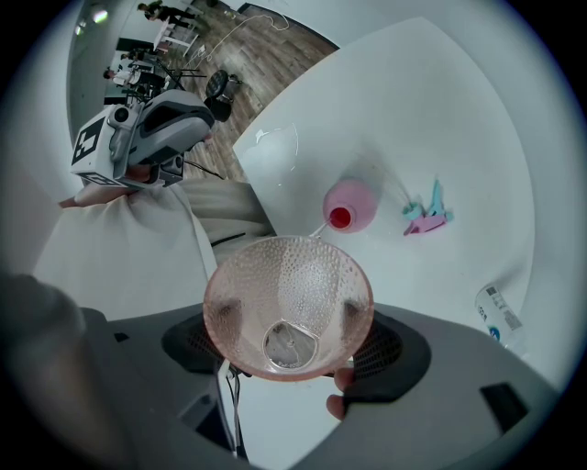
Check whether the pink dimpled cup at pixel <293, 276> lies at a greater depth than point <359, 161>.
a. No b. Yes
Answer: a
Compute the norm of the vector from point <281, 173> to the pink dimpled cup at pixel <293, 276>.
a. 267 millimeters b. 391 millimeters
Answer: a
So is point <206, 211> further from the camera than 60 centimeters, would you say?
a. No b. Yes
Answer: a
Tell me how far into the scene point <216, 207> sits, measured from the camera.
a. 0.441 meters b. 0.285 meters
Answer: b
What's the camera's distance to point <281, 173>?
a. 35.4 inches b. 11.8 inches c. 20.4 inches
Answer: b
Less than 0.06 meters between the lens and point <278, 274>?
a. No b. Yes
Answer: a
